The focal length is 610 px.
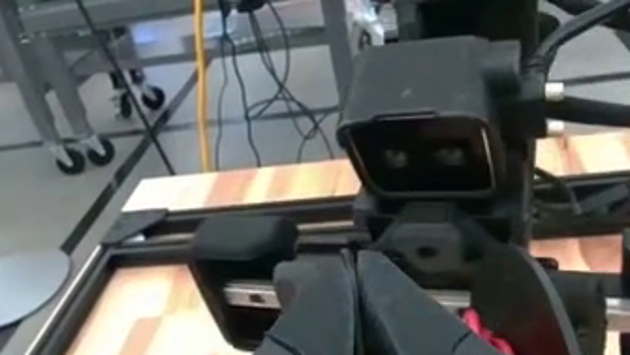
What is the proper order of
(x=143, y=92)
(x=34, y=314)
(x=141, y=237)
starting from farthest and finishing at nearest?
1. (x=143, y=92)
2. (x=34, y=314)
3. (x=141, y=237)

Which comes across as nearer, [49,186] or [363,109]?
[363,109]

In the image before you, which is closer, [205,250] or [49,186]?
[205,250]

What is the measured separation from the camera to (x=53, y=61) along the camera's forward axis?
238.0cm

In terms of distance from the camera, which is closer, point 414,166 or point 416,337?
point 416,337

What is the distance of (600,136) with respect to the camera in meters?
0.689

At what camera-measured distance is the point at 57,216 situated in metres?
2.270

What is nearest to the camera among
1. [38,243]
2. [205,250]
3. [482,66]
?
[482,66]

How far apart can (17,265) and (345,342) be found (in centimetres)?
217.3

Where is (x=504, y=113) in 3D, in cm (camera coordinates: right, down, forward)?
(5.9, -2.0, 19.1)

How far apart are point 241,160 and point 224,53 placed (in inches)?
15.99

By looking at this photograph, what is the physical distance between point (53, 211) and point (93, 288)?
189.2 centimetres

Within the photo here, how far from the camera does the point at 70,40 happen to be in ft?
8.025

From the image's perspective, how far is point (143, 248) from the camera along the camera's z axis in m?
0.631

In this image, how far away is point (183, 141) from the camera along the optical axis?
258.3 centimetres

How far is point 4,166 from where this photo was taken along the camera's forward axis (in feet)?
9.087

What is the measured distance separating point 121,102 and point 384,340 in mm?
3100

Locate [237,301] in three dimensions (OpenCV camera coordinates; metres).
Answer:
(-0.030, 0.048, 0.235)

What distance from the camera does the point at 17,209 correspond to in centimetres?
237.4

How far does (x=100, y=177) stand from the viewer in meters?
2.489

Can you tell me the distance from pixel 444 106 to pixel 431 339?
0.387ft

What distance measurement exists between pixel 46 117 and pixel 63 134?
0.152 metres

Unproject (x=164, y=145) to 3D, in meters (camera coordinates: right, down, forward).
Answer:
(-0.649, -0.137, 2.607)
